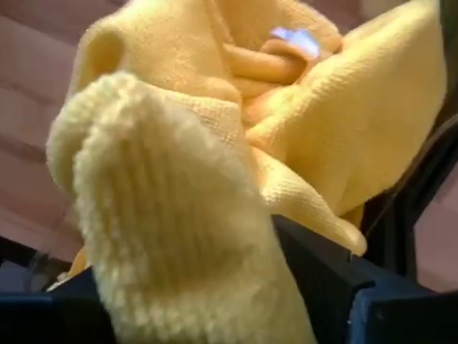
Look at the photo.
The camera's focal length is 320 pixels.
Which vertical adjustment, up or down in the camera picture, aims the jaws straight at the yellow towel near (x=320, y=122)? up
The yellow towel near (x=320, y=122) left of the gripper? no
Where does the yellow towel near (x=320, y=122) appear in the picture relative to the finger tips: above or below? above
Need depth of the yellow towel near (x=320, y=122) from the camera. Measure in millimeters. 146
